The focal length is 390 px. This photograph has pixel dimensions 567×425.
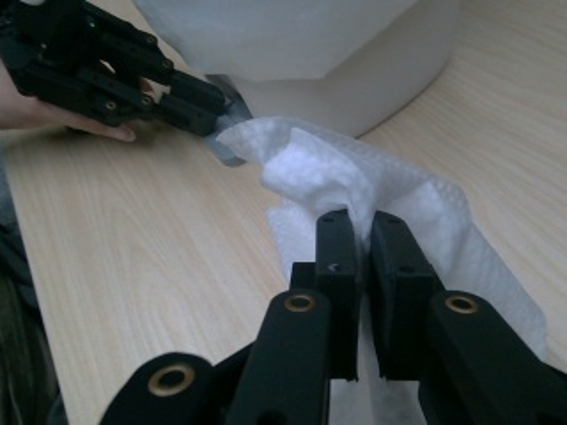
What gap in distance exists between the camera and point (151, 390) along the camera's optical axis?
0.054 metres

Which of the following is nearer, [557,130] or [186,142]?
[557,130]

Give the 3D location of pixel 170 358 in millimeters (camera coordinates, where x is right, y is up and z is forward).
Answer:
(-17, -22, 60)

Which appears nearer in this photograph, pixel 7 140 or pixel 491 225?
pixel 491 225

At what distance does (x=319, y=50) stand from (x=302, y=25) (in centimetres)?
1.6

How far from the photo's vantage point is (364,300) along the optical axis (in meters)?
0.093

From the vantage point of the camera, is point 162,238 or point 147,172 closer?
point 162,238

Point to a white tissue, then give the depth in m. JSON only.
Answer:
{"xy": [333, 177], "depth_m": 0.119}

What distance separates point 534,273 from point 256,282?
0.509 ft

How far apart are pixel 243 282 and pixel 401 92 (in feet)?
0.541

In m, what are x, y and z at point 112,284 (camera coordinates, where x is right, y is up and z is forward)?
(-0.111, -0.047, 0.261)

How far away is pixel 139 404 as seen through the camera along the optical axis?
5.2 centimetres

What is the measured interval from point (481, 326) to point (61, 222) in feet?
1.034

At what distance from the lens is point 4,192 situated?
1405mm

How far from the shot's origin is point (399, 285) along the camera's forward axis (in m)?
0.072

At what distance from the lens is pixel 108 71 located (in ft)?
0.961

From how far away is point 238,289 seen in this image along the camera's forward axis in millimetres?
234

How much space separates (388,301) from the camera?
7.4cm
